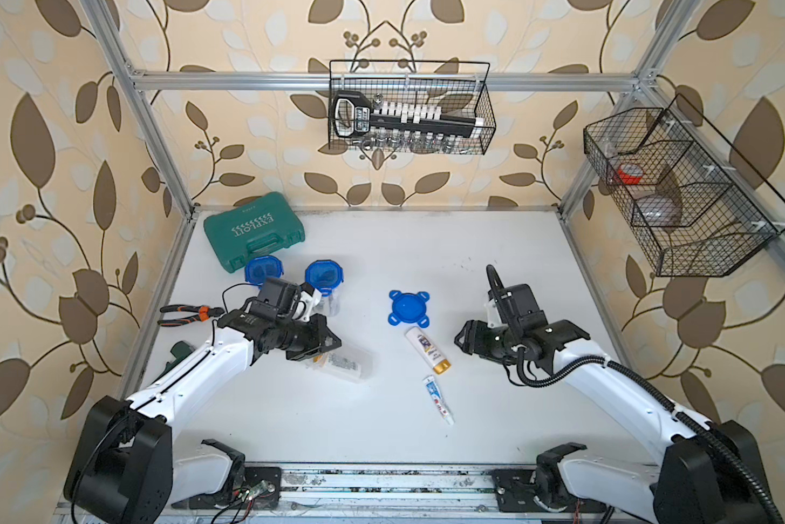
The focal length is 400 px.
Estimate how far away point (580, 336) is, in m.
0.598
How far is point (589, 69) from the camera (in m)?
0.933
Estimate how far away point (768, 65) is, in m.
0.667
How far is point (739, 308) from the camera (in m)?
0.716
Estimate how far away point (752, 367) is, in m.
0.688
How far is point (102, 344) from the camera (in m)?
0.875
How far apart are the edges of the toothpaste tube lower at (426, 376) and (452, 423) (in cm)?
10.6
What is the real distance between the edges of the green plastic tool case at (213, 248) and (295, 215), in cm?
24.8
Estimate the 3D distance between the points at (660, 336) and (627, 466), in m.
0.479
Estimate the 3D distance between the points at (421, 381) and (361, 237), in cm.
48.6
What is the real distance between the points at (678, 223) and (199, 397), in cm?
92.3
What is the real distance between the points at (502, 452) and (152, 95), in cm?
115.2
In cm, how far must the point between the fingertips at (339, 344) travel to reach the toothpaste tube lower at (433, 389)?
23.7
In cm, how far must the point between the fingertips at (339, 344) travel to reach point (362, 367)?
10.8
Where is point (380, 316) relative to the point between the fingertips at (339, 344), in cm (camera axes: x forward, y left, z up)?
16.6, -9.7, 3.1
